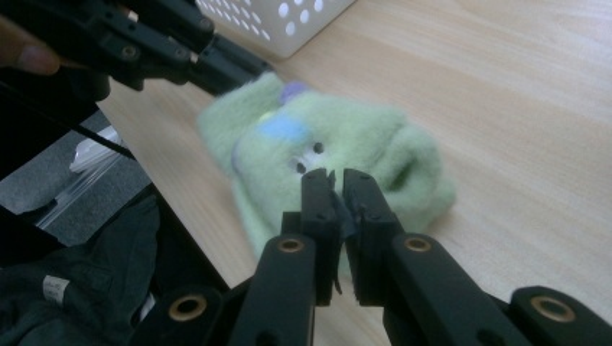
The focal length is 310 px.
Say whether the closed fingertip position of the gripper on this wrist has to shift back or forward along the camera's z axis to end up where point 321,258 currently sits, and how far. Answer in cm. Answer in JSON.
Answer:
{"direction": "back", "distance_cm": 3.4}

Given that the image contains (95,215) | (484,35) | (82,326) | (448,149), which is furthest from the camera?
(95,215)

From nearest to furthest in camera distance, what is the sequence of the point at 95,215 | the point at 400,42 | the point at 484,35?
the point at 484,35
the point at 400,42
the point at 95,215

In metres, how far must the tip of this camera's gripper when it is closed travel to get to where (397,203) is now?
0.033

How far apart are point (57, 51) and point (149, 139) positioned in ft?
0.418

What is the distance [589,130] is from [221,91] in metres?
0.186

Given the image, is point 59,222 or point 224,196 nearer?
point 224,196

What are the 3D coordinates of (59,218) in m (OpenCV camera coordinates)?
(-0.953, 0.177, 1.208)

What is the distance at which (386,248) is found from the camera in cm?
7.5

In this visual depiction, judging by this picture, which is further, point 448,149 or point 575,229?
point 448,149

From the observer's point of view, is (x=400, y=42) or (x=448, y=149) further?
(x=400, y=42)

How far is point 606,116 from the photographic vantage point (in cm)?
15.4

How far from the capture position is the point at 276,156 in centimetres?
12.2

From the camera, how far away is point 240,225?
19.3 centimetres

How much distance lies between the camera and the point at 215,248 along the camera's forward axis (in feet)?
0.625

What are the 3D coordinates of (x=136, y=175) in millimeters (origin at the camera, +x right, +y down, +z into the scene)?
(-637, 9, 1178)

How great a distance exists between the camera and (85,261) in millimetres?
329

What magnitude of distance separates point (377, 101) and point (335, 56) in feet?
0.194

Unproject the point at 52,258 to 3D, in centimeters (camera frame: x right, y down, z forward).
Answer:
(-28.4, 9.7, 35.0)

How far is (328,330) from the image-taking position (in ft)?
0.486

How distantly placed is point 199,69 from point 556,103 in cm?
18.8

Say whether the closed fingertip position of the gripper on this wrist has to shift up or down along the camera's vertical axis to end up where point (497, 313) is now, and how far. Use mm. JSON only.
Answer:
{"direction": "down", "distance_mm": 17}

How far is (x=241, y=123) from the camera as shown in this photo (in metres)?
0.166

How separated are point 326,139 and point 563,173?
0.383ft

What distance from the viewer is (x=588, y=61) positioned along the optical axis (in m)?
0.171

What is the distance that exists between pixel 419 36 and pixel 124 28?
0.183m

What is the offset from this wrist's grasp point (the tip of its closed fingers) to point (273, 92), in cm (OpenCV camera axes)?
(-2.6, -4.9, 5.3)
